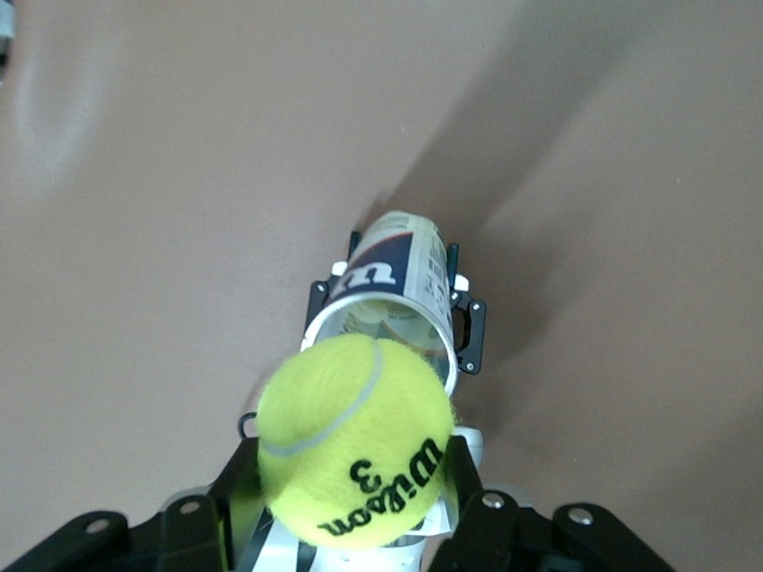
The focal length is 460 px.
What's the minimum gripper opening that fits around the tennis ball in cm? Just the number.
5.6

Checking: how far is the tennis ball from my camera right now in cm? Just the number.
12.8

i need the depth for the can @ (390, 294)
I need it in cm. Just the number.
21.5

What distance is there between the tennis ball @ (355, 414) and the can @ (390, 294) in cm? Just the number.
9.4

